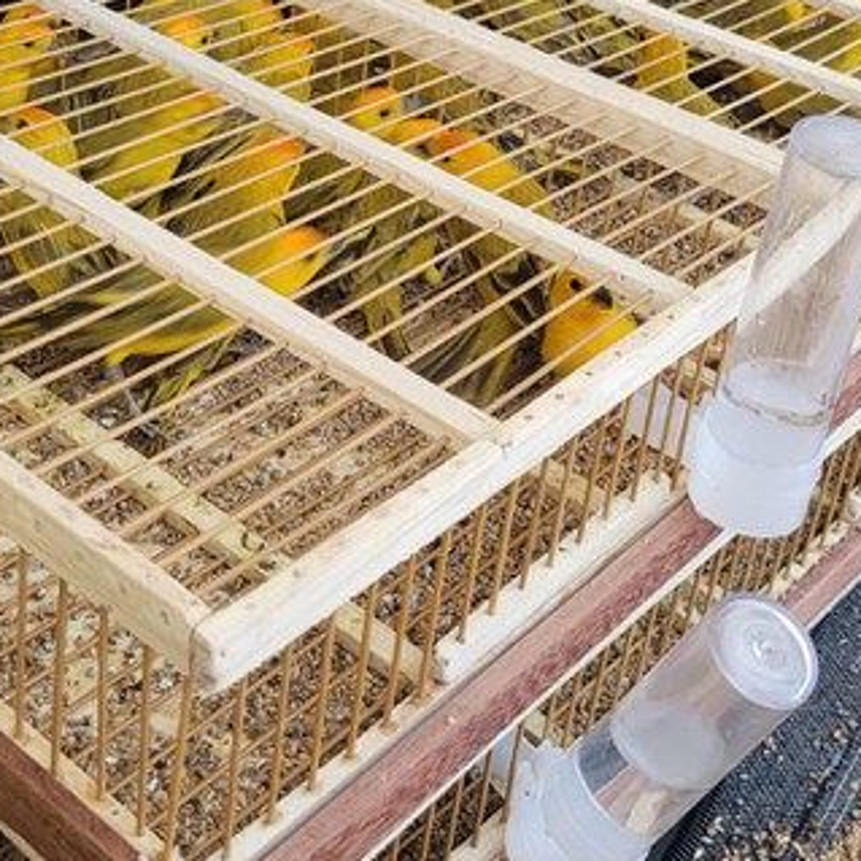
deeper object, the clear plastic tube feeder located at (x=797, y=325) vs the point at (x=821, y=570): The point at (x=821, y=570)
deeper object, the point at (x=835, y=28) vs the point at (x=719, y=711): The point at (x=835, y=28)
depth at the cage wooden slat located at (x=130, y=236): 612 mm
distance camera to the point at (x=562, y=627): 582 mm
